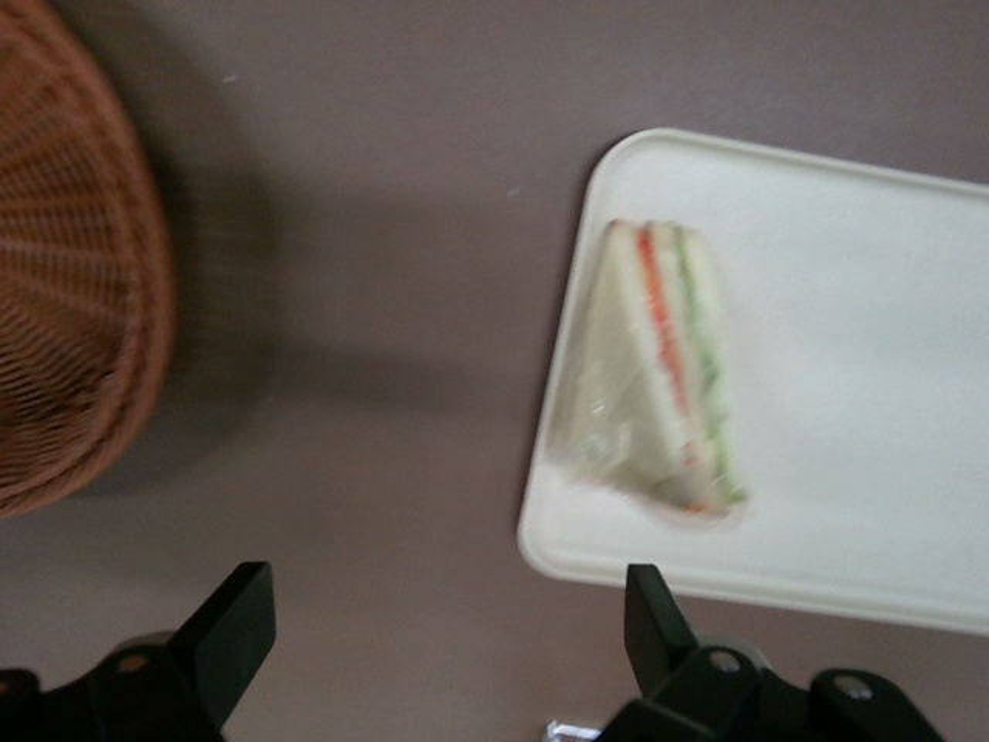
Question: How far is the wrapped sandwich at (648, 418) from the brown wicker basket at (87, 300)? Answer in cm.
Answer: about 29.4 cm

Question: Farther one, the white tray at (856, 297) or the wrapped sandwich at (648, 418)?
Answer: the white tray

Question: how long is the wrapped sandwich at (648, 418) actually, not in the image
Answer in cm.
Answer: about 14.2 cm

